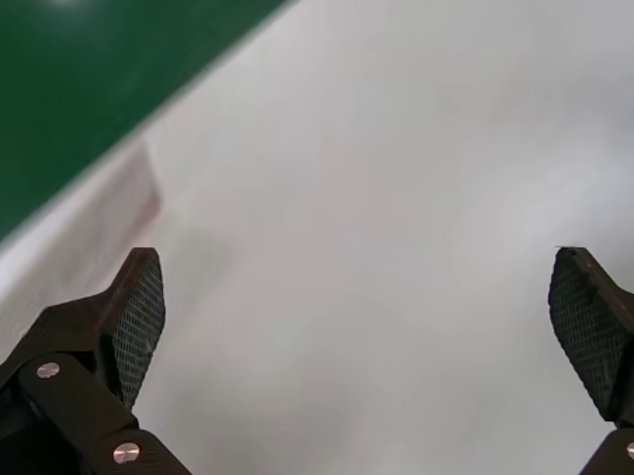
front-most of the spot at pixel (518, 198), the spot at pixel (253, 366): the spot at pixel (253, 366)
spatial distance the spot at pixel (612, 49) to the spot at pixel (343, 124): 32.0 centimetres
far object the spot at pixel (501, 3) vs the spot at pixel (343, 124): the spot at pixel (501, 3)
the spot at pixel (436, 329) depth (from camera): 49.7 centimetres
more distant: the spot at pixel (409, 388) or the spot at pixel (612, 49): the spot at pixel (612, 49)
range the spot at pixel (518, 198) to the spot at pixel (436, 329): 15.2 centimetres
